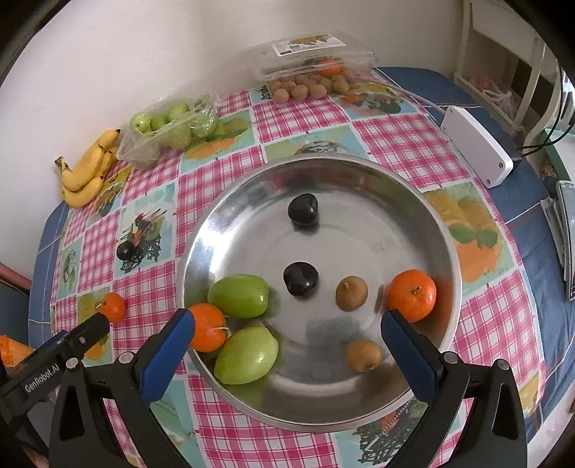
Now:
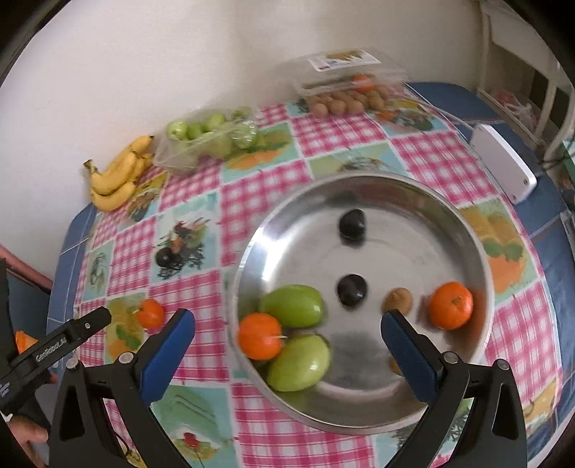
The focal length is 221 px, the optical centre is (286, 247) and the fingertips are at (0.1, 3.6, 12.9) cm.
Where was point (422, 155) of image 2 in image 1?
[387, 138]
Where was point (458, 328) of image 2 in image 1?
[419, 321]
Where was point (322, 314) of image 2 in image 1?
[270, 304]
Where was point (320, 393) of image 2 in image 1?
[271, 386]
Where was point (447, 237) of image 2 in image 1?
[410, 222]
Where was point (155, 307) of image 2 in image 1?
[118, 301]
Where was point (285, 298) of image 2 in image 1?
[229, 288]
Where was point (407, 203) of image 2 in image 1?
[365, 186]
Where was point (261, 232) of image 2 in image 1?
[208, 221]
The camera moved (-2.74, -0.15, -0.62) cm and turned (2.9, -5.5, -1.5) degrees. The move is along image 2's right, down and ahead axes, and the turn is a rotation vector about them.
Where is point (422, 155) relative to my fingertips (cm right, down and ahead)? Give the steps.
Same point in image 1: (387, 138)
Lens distortion: too large to triangulate
Estimated depth ~ 22.8 cm
Right of the camera ~ 17.6 cm
Down from the camera ~ -11.9 cm
Offset = (right, down, depth) - fingertips = (17.6, -11.9, 22.8) - (0.1, 3.6, 12.9) = (17.5, -15.5, 9.9) cm
Is that point where the fingertips would close? no
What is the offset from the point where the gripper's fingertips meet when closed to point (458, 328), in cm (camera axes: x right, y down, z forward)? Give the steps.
Same point in image 1: (419, 321)
Lens distortion: too large to triangulate
Estimated depth ~ 13.7 cm
Right of the camera ~ 14.7 cm
Down from the camera ~ 6.9 cm
Offset = (right, down, depth) - fingertips = (14.7, 6.9, 13.7) - (0.1, 3.6, 12.9) = (14.6, 3.3, 0.8) cm
Is that point where the fingertips would close? no
